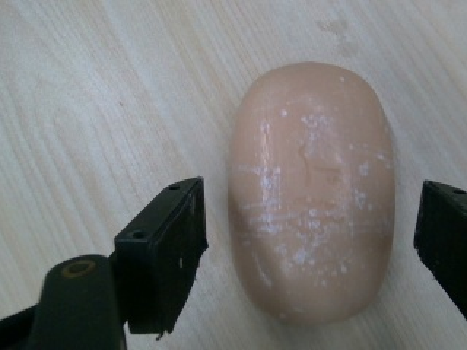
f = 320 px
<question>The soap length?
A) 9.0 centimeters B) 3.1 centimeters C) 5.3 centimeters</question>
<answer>A) 9.0 centimeters</answer>
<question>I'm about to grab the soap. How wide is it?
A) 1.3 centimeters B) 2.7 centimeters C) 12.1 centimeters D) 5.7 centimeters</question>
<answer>D) 5.7 centimeters</answer>
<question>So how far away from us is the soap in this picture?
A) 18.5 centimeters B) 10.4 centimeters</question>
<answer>B) 10.4 centimeters</answer>
